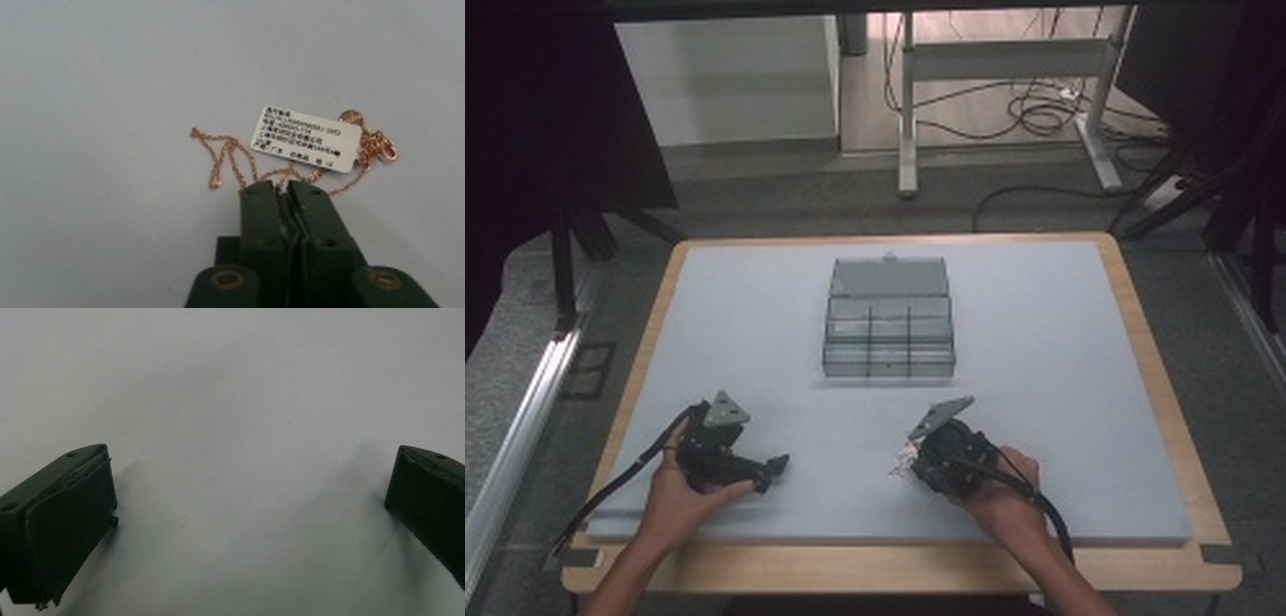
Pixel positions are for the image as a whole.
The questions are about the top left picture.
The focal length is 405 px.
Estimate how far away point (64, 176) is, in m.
0.120
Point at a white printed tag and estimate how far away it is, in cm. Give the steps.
Position in the image: (306, 140)
Edge pixels: (257, 126), (358, 151)
Size in pixels = sqrt((358 - 257)**2 + (151 - 126)**2) = 104 px
Actual size ~ 3.1 cm
Distance = focal length * actual size / size in pixels = 405 * 3.1 / 104 = 12.1 cm
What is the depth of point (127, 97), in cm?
12.6
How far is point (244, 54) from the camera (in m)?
0.130
